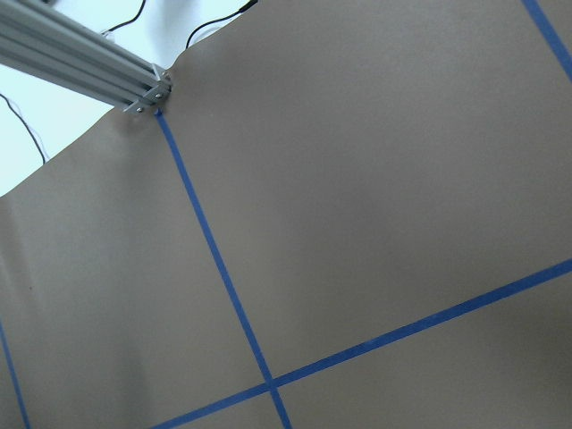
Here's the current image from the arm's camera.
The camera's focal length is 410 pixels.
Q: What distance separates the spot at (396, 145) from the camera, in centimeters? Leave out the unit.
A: 42
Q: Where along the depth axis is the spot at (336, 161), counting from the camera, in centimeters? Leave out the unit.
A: 44
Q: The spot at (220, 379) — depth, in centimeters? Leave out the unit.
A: 48
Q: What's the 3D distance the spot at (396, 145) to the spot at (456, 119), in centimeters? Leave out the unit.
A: 6
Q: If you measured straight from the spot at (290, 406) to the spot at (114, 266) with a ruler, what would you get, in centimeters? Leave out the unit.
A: 29
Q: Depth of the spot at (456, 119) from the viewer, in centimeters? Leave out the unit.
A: 40
